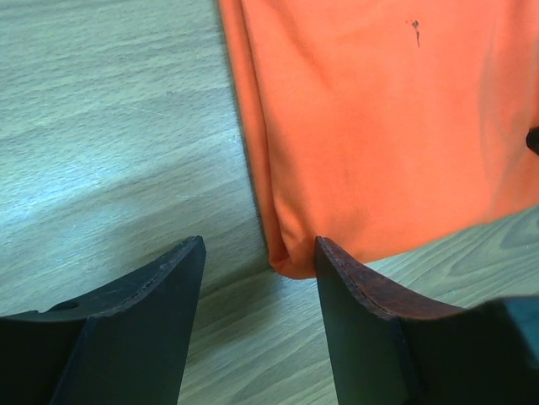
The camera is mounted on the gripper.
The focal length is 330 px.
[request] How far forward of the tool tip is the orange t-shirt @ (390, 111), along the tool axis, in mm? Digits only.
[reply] 64
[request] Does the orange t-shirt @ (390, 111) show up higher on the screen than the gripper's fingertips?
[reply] yes
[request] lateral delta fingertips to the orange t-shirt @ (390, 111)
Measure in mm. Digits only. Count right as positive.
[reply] 68
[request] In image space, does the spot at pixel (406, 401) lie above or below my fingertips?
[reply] below
